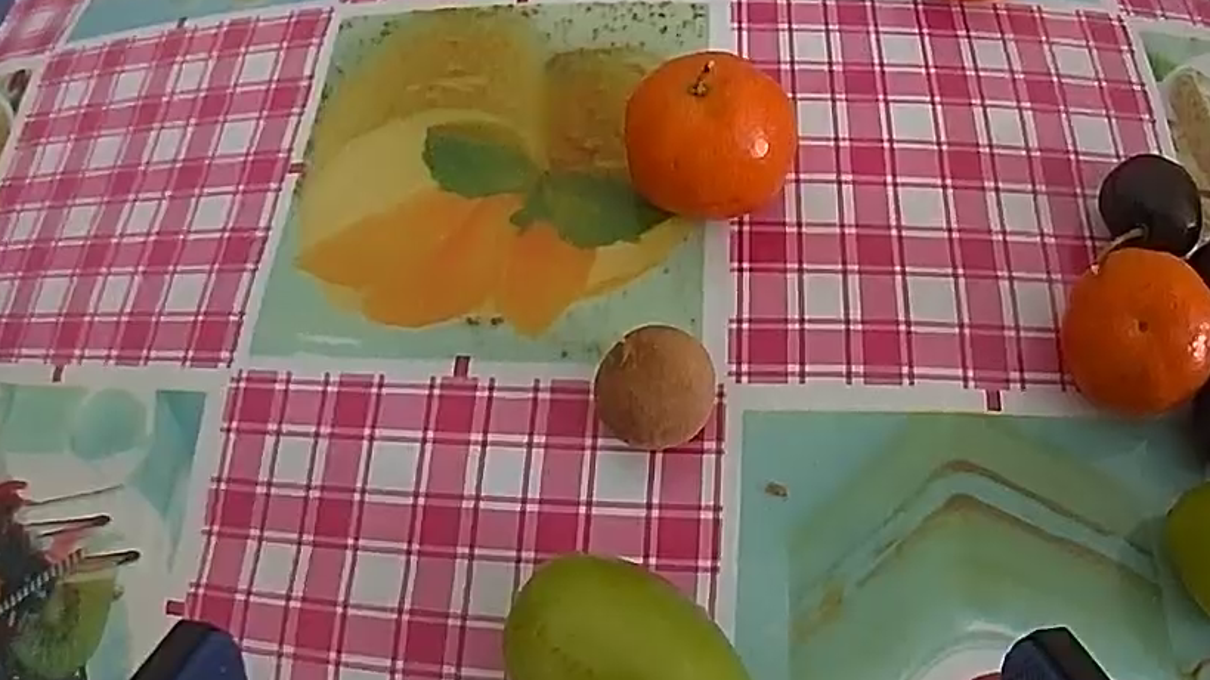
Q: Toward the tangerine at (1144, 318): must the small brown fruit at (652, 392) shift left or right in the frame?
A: right
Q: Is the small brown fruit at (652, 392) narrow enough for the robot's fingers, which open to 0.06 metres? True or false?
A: True.
